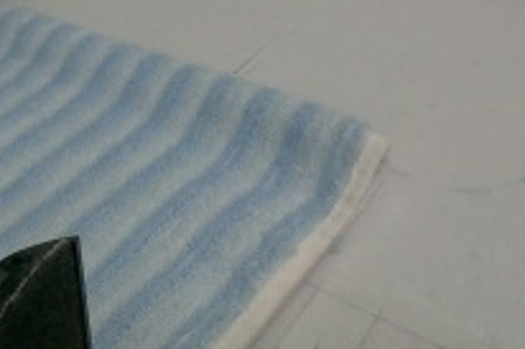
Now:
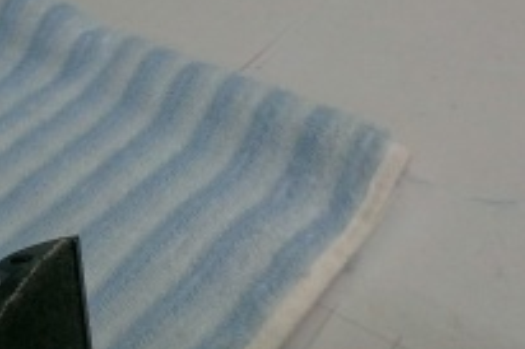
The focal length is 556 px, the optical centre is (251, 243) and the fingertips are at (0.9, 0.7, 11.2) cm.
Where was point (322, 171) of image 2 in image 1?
[307, 161]
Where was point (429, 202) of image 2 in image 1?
[408, 190]
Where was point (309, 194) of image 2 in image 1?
[296, 182]
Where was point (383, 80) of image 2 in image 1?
[364, 80]
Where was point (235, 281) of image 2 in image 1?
[228, 259]
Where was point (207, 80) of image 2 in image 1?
[201, 80]
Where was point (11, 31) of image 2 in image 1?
[13, 42]
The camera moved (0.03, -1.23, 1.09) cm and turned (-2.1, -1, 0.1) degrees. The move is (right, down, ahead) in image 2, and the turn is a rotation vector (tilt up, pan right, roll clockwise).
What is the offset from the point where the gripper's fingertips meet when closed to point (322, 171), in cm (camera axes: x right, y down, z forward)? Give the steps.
Match in image 1: (307, 161)
Lens distortion: small
Corrected for the turn = (307, 161) rotated by (2.1, 1, -0.1) degrees = (317, 140)
Disparity in y = 140 - 171 = -31 px
Pixels from centre = 140 - 243 = -103 px
Depth = (focal length × move down - pixels from centre × move ahead) / disparity = (556 × (-1.23) - (-103) × 1.09) / (-31) = (-683.88 - (-112.27)) / (-31) = -571.61 / (-31) = 18.4 cm
Right of the camera = (x - centre x) × depth / focal length = (322 - 251) × 18.4 / 556 = 2.3 cm
Down from the camera = (y - centre y) × depth / focal length = (171 - 243) × 18.4 / 556 = -2.4 cm
From the fingertips = (right, down, depth) - fingertips = (2.3, -2.4, 18.4) - (0.9, 0.7, 11.2) = (1.4, -3.1, 7.2) cm
If I closed now, would that point be between the fingertips? no
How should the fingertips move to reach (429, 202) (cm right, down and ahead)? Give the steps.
Match in image 1: (408, 190)
Lens distortion: small
Corrected for the turn = (408, 190) rotated by (2.1, 1, -0.1) degrees = (419, 169)
Disparity in y = 169 - 202 = -33 px
Pixels from centre = 169 - 243 = -74 px
Depth = (focal length × move down - pixels from centre × move ahead) / disparity = (556 × (-1.23) - (-74) × 1.09) / (-33) = (-683.88 - (-80.66)) / (-33) = -603.22 / (-33) = 18.3 cm
Right of the camera = (x - centre x) × depth / focal length = (429 - 251) × 18.3 / 556 = 5.9 cm
Down from the camera = (y - centre y) × depth / focal length = (202 - 243) × 18.3 / 556 = -1.3 cm
From the fingertips = (right, down, depth) - fingertips = (5.9, -1.3, 18.3) - (0.9, 0.7, 11.2) = (5.0, -2.0, 7.1) cm
If I closed now, would that point be between the fingertips? no
